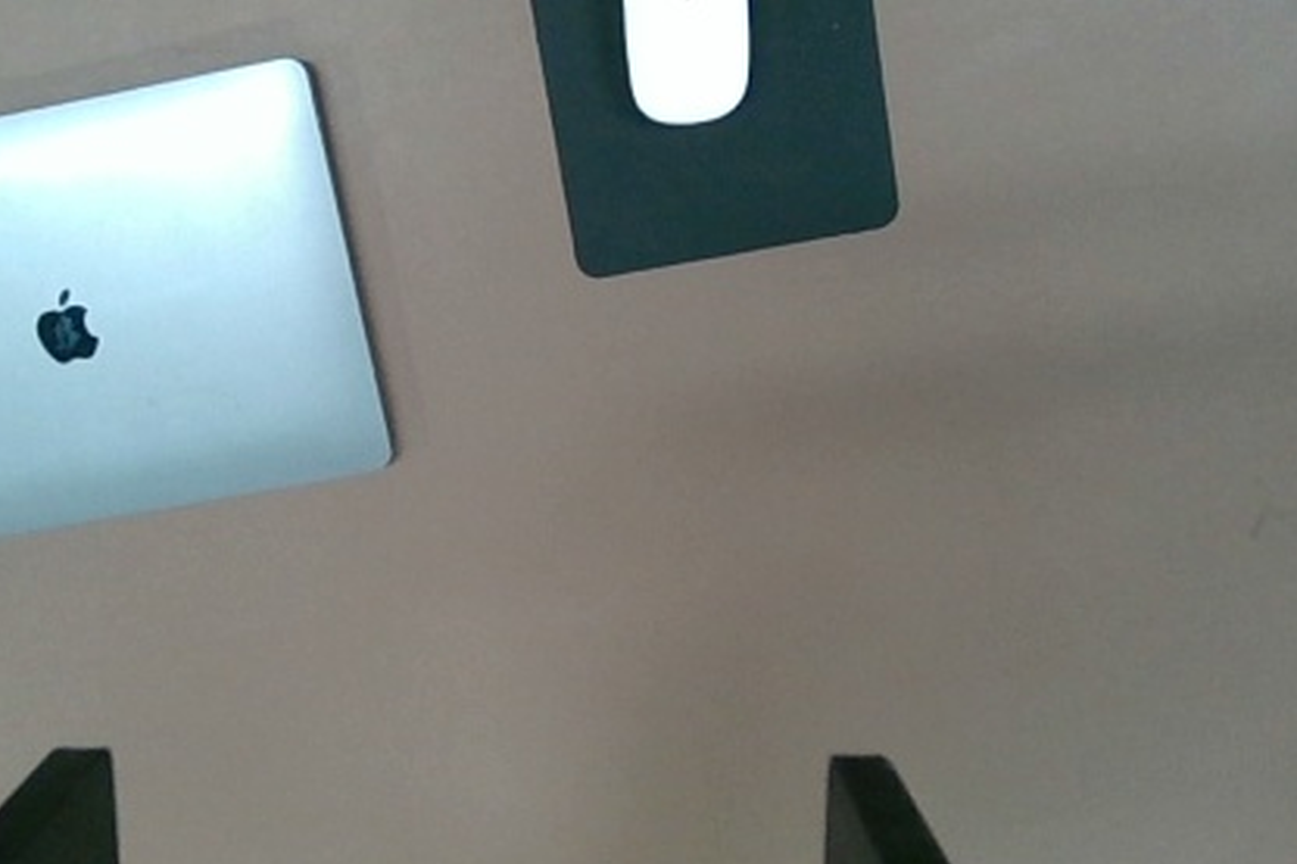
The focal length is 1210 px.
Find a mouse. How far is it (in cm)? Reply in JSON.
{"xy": [684, 1], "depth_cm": 56.1}
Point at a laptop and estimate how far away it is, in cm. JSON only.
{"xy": [76, 313], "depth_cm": 62.1}
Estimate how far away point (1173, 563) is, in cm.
64.9
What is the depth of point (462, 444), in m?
0.640
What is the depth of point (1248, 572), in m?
0.650
